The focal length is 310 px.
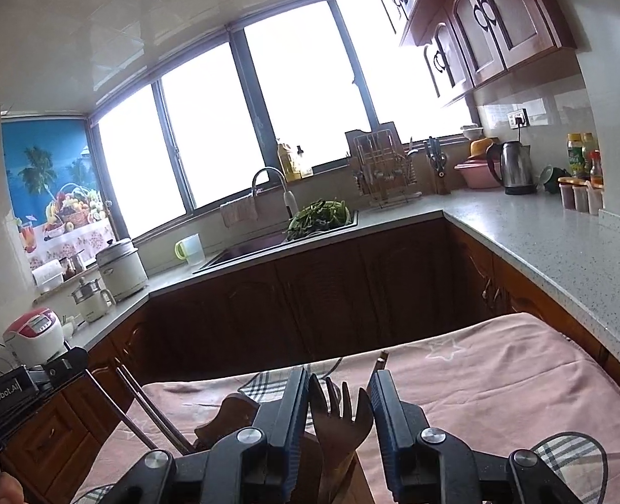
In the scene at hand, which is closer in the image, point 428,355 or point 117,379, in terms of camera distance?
point 428,355

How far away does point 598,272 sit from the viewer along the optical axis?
362 millimetres

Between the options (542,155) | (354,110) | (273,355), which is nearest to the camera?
(542,155)

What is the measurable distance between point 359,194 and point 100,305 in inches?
59.01

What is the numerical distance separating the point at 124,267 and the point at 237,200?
75.6 cm

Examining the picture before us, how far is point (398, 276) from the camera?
1.231 m

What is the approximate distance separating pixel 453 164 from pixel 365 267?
0.792m

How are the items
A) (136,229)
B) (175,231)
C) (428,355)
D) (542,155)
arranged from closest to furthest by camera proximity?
(428,355)
(542,155)
(175,231)
(136,229)

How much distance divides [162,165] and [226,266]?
48.55 inches

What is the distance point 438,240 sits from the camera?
115.7 centimetres

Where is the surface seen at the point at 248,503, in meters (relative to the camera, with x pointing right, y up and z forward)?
(-0.016, -0.059, 0.056)

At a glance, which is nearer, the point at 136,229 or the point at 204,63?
the point at 204,63

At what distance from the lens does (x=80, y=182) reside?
72.04 inches

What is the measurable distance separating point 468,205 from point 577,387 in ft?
3.147

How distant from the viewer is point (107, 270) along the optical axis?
1452 millimetres

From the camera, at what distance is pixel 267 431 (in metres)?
0.077

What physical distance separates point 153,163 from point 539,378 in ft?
7.965

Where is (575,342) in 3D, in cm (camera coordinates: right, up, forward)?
(41.4, -12.6, 34.0)

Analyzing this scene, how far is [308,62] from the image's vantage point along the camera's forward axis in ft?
5.743

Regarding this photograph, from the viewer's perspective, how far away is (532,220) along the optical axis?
2.341 ft

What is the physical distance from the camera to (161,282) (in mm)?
1563

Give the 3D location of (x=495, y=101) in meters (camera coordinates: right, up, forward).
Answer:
(0.978, 0.876, 1.357)

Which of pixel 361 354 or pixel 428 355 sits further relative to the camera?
pixel 361 354
